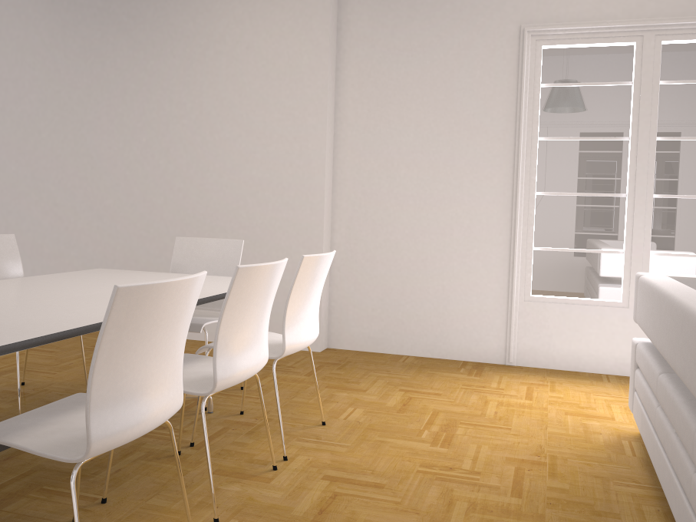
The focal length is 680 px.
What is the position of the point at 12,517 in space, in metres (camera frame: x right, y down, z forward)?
(-1.20, 0.92, 2.45)

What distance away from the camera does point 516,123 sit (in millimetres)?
5021

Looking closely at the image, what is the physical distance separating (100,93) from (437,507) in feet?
15.4

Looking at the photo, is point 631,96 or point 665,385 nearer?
point 665,385

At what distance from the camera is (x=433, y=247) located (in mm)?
5278

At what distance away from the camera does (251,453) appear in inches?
124

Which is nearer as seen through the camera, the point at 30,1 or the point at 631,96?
the point at 631,96

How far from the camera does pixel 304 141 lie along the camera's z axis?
5.33m

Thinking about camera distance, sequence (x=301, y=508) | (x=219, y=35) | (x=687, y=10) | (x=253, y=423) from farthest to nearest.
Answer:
(x=219, y=35)
(x=687, y=10)
(x=253, y=423)
(x=301, y=508)

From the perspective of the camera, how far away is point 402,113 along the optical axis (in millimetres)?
5279

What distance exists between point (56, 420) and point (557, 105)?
414 centimetres

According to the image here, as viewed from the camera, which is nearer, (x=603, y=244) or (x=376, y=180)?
(x=603, y=244)

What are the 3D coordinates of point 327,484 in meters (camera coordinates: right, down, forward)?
(-0.09, 0.92, 2.83)

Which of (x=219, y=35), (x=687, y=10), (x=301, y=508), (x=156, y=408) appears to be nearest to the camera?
(x=156, y=408)

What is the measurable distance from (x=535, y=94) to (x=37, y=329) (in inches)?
156

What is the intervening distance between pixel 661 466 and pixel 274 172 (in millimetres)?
3637

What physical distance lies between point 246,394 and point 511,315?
2124 mm

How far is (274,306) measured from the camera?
5495 mm

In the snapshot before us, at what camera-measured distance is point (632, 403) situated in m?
3.55

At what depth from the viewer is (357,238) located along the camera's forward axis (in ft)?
17.9

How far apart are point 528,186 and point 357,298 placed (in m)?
1.58

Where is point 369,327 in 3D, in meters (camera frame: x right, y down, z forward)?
(0.17, 0.53, 5.46)

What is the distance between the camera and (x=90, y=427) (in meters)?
1.79
